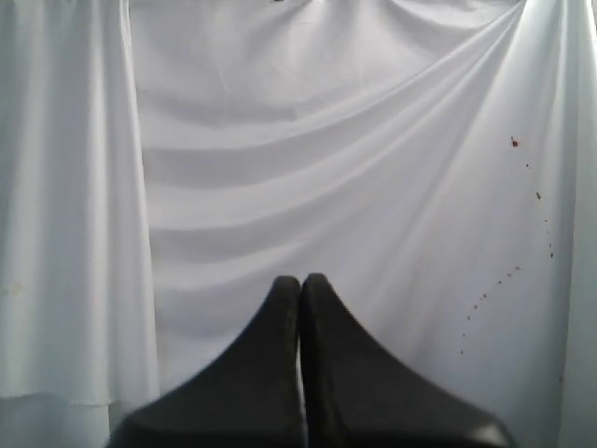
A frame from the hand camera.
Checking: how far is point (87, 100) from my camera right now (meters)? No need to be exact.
0.81
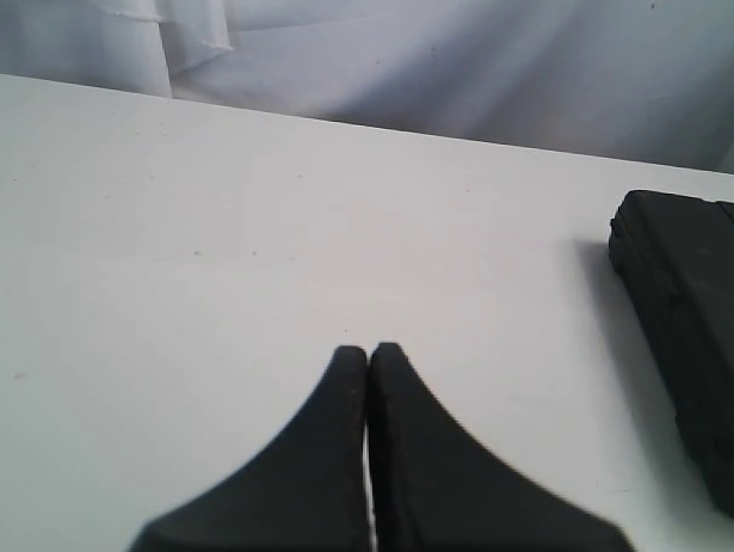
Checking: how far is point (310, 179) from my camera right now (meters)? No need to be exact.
0.56
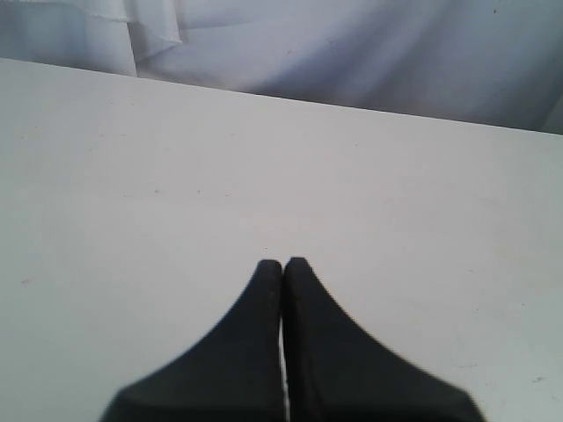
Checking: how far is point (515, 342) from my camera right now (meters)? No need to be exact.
0.33
